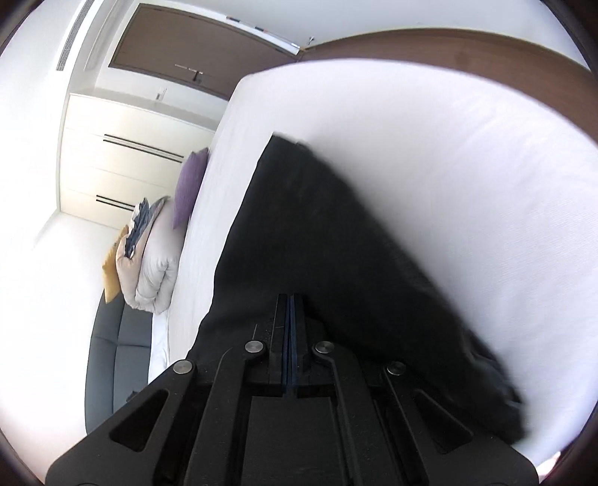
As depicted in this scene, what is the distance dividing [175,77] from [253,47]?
101.0 centimetres

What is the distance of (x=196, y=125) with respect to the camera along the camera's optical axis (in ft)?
6.609

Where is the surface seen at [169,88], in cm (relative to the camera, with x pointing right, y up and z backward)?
(-152.6, 184.9, -202.5)

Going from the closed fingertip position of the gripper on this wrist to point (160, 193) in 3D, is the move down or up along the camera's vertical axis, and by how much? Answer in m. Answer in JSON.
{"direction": "up", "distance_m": 0.590}

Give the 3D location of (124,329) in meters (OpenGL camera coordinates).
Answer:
(-1.501, -0.775, -1.509)

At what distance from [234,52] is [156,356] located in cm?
314.9

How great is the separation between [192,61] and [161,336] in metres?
2.869

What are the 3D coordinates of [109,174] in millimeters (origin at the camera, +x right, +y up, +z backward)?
(-2126, 761, -1920)

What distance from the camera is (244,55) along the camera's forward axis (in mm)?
2088

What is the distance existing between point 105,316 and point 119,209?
1371 millimetres

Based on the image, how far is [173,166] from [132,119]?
2.493 feet

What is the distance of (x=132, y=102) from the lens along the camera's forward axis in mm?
1688

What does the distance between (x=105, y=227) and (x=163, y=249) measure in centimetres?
217.4

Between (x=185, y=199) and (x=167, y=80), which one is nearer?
(x=185, y=199)

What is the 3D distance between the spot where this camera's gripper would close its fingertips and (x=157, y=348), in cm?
151.3

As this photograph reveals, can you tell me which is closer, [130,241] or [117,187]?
[130,241]

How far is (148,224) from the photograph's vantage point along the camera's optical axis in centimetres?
116.1

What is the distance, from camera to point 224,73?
7.115 feet

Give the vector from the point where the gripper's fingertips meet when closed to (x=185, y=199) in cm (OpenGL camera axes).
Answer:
(-53.3, 23.8, -89.2)

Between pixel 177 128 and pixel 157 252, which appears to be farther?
pixel 177 128

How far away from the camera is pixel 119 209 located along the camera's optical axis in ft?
7.233

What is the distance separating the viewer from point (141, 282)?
1.044 m

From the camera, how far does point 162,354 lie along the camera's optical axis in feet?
3.630

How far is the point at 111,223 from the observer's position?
2.262 metres
